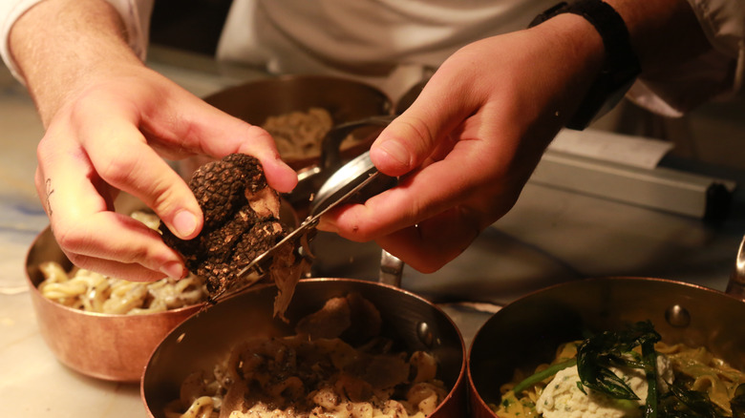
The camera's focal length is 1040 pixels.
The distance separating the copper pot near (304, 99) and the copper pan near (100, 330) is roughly 33.0 centimetres.
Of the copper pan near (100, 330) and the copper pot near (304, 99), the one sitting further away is the copper pot.
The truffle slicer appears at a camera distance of 55.4 centimetres.
